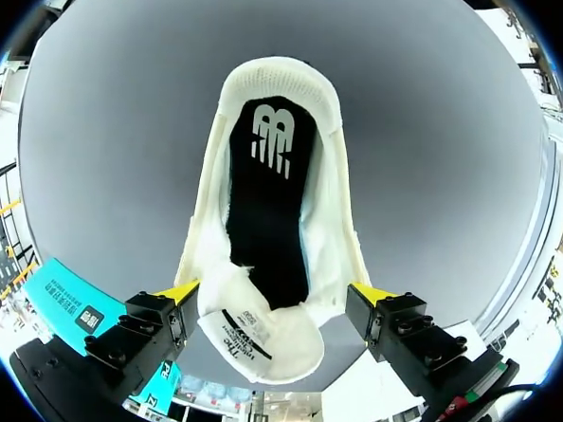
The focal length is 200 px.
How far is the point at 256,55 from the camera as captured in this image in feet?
0.473

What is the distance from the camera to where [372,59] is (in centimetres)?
14.1

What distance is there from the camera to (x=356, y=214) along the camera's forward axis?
0.200 meters

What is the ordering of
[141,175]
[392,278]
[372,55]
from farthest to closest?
[392,278] > [141,175] > [372,55]

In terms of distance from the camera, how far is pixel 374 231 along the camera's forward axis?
20.7cm

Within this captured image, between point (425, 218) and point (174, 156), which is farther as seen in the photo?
point (425, 218)

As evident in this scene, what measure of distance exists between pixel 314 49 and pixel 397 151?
13.0cm

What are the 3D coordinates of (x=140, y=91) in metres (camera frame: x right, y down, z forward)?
(-0.154, -0.132, 0.150)

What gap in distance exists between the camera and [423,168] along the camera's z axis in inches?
7.09

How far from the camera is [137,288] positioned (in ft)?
0.813

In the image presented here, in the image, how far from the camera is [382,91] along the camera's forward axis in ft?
0.504

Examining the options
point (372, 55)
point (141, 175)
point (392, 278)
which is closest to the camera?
point (372, 55)

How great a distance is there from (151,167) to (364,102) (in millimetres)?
229

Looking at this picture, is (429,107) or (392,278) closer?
(429,107)

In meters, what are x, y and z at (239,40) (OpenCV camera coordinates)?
(-0.039, -0.164, 0.137)

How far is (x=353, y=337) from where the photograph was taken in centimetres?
27.9

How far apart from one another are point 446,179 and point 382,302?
0.209 m

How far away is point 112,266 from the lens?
0.771 ft

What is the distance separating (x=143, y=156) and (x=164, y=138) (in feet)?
0.115

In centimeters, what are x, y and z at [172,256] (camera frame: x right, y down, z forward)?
(-13.6, 5.7, 22.1)

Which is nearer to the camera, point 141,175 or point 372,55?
point 372,55

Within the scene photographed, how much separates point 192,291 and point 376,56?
0.822ft

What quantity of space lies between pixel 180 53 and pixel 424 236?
0.355 metres
